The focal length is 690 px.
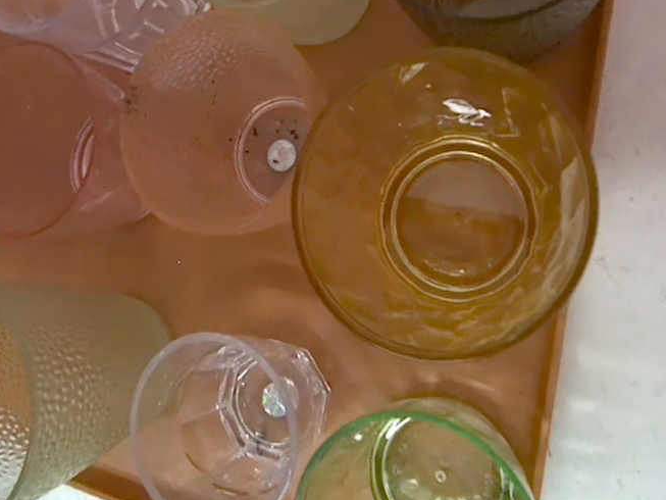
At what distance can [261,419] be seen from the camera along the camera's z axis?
0.990 ft

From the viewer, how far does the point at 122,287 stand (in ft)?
1.08

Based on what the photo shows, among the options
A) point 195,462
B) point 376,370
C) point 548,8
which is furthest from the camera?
point 376,370

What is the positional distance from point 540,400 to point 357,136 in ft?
0.39

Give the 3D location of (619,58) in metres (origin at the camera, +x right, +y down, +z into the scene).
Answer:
(0.106, -0.069, 0.274)

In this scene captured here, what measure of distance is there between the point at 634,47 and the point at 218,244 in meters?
0.18

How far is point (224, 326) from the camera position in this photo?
0.31m

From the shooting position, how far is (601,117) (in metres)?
0.28

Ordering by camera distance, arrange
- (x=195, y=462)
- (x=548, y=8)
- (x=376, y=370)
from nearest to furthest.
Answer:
(x=548, y=8) < (x=195, y=462) < (x=376, y=370)

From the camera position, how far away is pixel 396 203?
11.26 inches

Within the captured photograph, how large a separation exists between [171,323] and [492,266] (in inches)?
5.75

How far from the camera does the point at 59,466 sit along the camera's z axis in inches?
8.90

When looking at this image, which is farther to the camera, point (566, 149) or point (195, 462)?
point (195, 462)

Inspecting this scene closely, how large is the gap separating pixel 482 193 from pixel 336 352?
0.09 m

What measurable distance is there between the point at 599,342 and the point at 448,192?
0.247 feet

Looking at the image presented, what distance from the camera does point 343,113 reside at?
0.21 metres

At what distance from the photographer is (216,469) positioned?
27.5 centimetres

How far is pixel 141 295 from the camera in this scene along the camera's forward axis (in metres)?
0.33

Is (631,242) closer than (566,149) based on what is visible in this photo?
No

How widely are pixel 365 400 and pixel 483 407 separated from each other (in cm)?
4.7

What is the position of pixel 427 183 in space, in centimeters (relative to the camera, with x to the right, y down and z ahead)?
(3.6, -2.6, 28.5)

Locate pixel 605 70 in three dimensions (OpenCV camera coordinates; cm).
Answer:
(10.1, -6.5, 27.5)

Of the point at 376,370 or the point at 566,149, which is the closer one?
the point at 566,149
